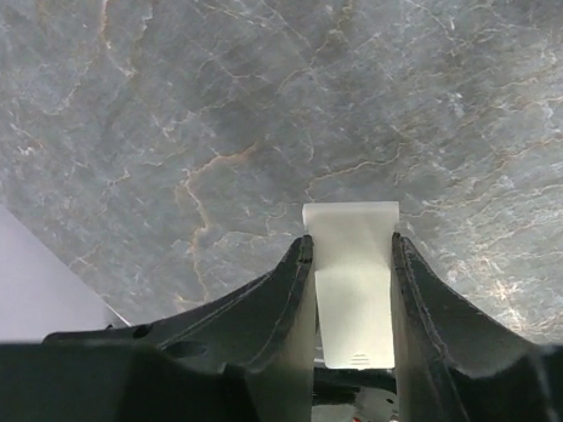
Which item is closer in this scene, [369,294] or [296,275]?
[296,275]

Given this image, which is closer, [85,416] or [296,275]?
[85,416]

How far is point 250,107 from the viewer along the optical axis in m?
0.250

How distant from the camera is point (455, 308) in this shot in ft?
0.294

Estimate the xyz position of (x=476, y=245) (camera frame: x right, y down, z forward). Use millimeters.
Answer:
(90, 16, 234)

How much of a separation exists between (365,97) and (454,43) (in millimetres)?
46

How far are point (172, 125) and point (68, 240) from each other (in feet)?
0.827

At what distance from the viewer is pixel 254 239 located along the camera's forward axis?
33.3 centimetres

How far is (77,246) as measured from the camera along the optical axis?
50.2 cm

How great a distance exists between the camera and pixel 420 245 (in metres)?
0.255

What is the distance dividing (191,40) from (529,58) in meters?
0.148

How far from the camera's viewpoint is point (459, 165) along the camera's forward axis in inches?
8.17

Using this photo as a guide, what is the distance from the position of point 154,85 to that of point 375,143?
0.401 ft

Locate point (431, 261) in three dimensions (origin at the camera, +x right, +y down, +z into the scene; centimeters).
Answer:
(7.6, 2.5, 25.8)

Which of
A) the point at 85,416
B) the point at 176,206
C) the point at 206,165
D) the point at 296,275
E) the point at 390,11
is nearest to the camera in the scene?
the point at 85,416

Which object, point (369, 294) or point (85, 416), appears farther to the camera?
point (369, 294)

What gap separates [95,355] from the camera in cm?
3.6

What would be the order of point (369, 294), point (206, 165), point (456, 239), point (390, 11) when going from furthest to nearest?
point (206, 165), point (456, 239), point (390, 11), point (369, 294)

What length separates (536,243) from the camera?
214mm

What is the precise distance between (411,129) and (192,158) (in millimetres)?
142

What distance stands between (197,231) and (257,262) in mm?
47

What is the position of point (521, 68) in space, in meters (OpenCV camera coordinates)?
(0.081, -0.048, 0.165)

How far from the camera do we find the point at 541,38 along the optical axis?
0.154 m
